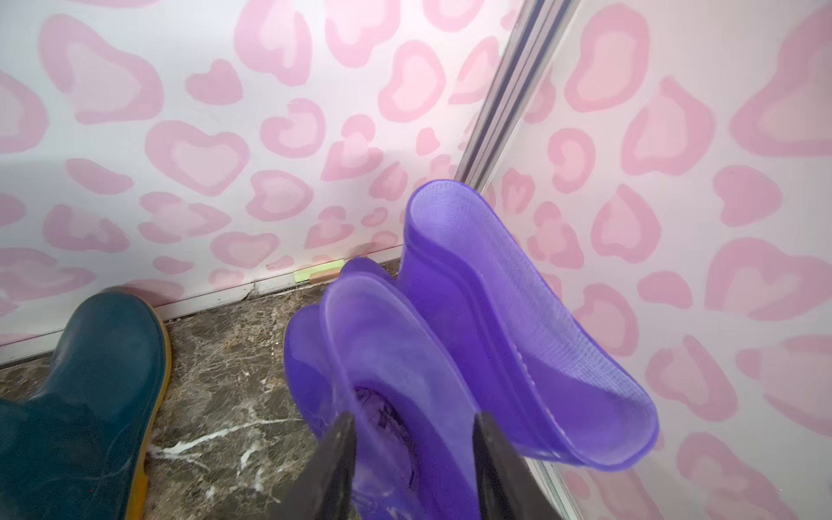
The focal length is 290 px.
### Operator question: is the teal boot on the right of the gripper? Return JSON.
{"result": false}

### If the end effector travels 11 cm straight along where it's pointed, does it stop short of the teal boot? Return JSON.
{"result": false}

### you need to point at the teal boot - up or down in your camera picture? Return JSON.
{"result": "down"}

